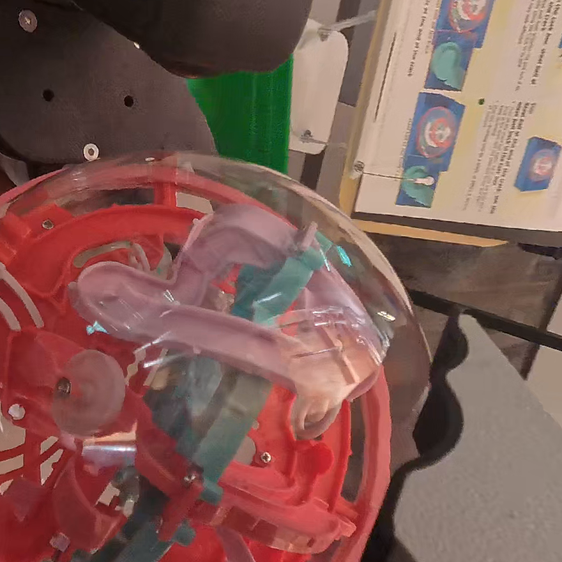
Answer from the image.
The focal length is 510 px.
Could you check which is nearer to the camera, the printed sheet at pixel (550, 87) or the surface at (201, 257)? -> The surface at (201, 257) is in front.
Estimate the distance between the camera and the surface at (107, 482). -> Estimated at 11.5 cm.
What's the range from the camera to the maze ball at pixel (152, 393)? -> Its depth is about 11.7 cm.
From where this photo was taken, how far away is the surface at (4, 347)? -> I'd estimate 12.3 cm.
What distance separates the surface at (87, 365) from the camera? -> I'd estimate 11.7 cm.
